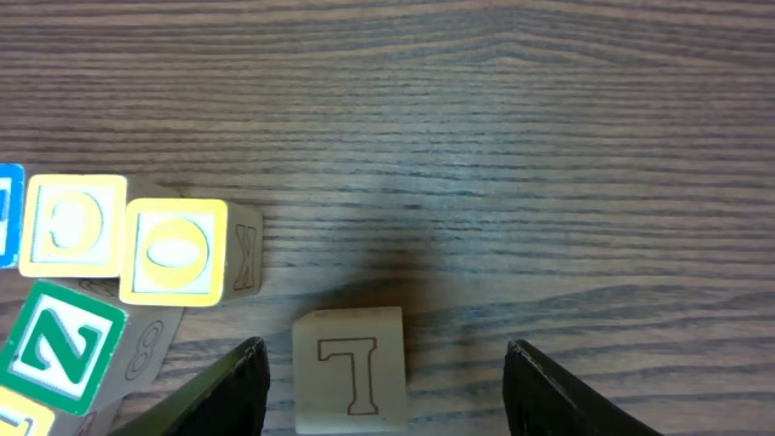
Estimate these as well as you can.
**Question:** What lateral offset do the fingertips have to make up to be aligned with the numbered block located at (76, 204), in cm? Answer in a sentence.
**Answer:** The off-center distance of the numbered block located at (76, 204) from the gripper centerline is 9cm to the left.

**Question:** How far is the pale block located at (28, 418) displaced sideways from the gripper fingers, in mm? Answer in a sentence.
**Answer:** Taken left-right from the claw, the pale block located at (28, 418) is located 96mm to the left.

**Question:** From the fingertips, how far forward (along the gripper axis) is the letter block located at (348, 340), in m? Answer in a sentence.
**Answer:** The letter block located at (348, 340) lies ahead of the gripper tips, along the gripper axis, by 0.01m.

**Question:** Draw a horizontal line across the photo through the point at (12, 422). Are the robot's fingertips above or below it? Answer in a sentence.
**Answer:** The robot's fingertips appear above the point at (12, 422) in the photo.

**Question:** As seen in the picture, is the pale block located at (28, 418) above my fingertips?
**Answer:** No.

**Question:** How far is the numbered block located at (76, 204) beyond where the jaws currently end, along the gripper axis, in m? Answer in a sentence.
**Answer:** Looking down the gripper's axis, the fingertips are behind the numbered block located at (76, 204) by 0.03m.

